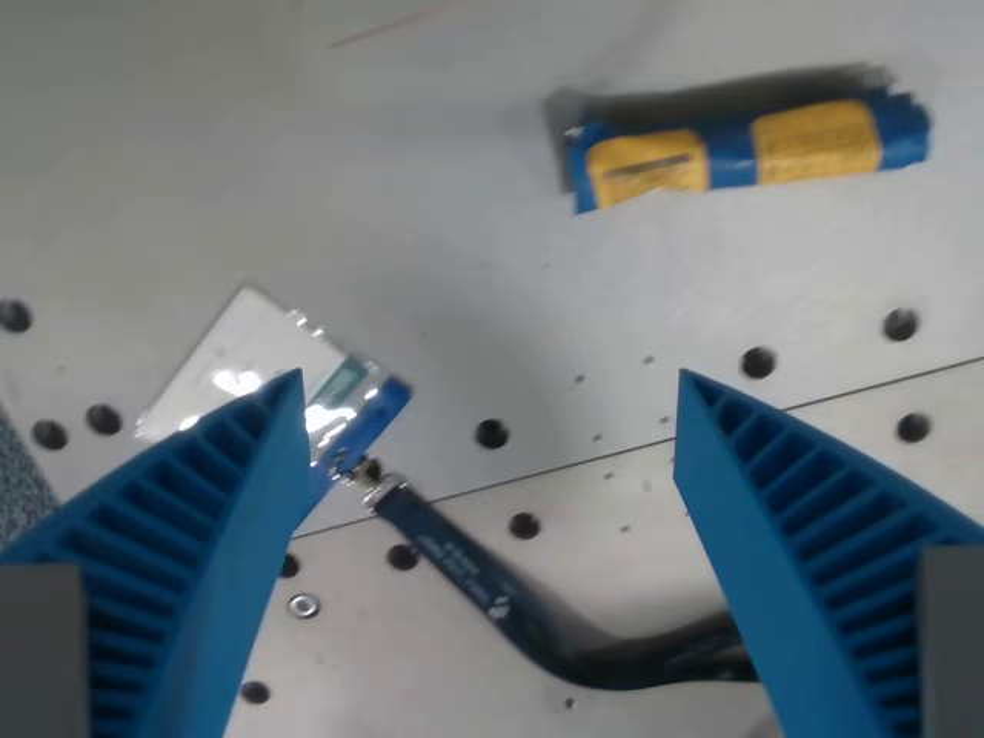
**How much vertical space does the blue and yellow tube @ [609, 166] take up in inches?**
Its top is 1.3 inches up.

